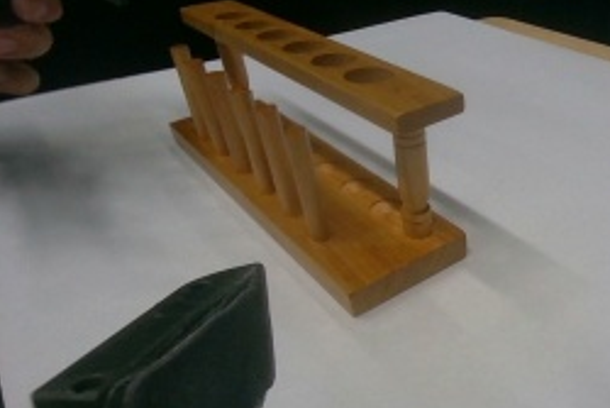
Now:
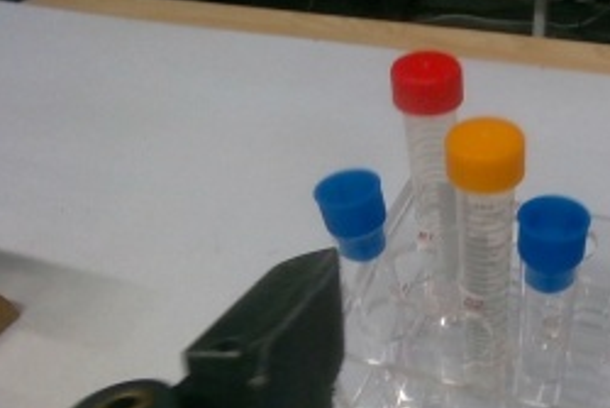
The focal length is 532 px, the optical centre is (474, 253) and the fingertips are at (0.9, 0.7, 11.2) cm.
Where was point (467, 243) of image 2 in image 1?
out of view
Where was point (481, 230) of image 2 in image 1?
out of view
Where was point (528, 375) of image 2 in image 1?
out of view
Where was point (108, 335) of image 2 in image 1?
[541, 305]
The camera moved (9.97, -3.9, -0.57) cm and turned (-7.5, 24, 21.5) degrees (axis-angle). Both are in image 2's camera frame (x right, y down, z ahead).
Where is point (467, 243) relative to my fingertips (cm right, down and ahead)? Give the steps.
Same point in image 1: out of view, so can't triangulate
Depth by eye ≈ 15.3 cm
Right of the camera = (x - centre x) · depth / focal length = (467 - 474) · 15.3 / 532 = -0.2 cm
Down from the camera = (y - centre y) · depth / focal length = (243 - 253) · 15.3 / 532 = -0.3 cm
Offset = (right, down, depth) - fingertips = (-0.2, -0.3, 15.3) - (0.9, 0.7, 11.2) = (-1.1, -1.0, 4.1) cm
Between the fingers? no
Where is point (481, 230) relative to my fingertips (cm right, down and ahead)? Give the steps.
Same point in image 1: out of view, so can't triangulate
Depth by eye ≈ 14.8 cm
Right of the camera = (x - centre x) · depth / focal length = (481 - 474) · 14.8 / 532 = 0.2 cm
Down from the camera = (y - centre y) · depth / focal length = (230 - 253) · 14.8 / 532 = -0.6 cm
Offset = (right, down, depth) - fingertips = (0.2, -0.6, 14.8) - (0.9, 0.7, 11.2) = (-0.7, -1.3, 3.6) cm
Between the fingers? no
